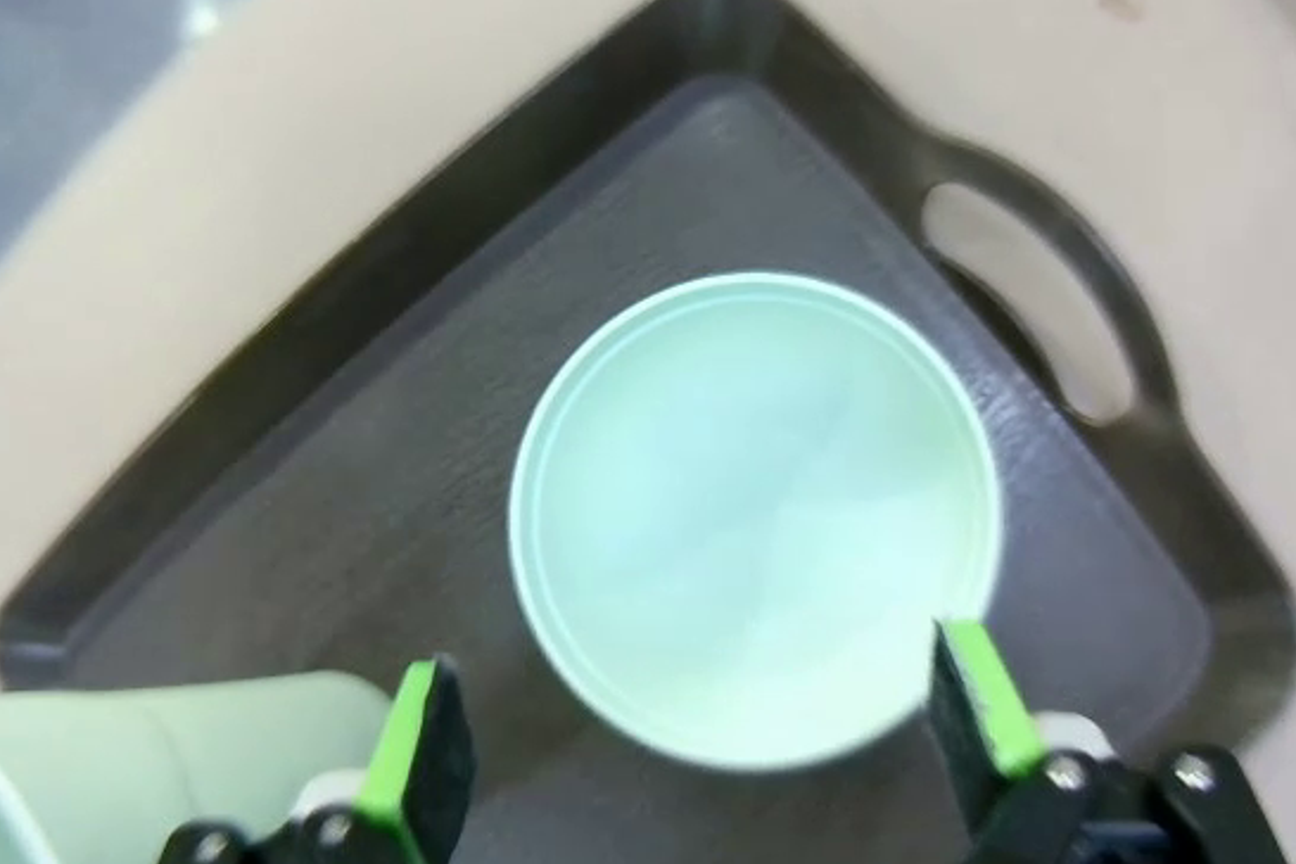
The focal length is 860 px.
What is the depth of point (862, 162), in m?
0.250
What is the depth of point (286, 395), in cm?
27.8
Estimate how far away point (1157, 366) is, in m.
0.200
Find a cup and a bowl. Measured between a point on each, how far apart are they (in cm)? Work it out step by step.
Cup: at (17, 805), depth ≈ 10.2 cm
Bowl: at (756, 521), depth ≈ 23.0 cm
Offset in the image plane ≈ 13.8 cm
Depth offset = 23.0 - 10.2 = 12.8 cm
Total distance = √(offset in the image plane² + depth offset²) = √(13.8² + 12.8²) = 18.8 cm
